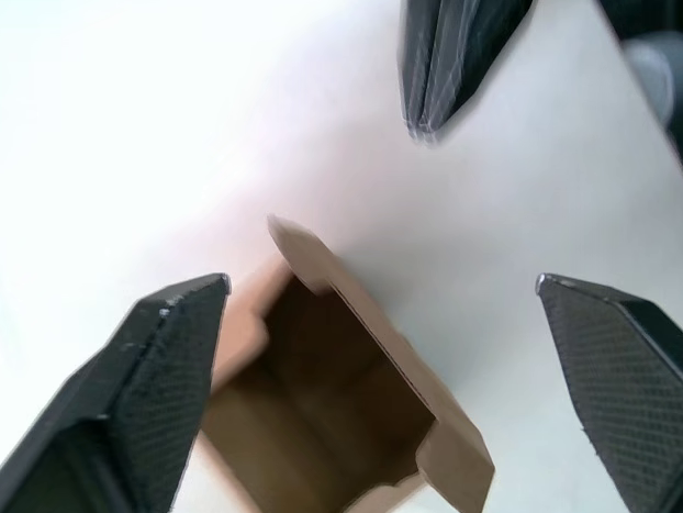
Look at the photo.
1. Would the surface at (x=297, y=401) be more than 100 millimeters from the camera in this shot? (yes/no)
yes
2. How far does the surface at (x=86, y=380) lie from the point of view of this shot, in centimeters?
5.9 centimeters.
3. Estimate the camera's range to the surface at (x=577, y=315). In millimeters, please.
The camera is 84 millimeters from the surface at (x=577, y=315).
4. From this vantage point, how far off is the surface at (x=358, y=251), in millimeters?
Maybe 220 millimeters.
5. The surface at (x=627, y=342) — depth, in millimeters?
69 millimeters from the camera.
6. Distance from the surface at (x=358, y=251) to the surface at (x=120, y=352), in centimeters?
~16.3 centimeters
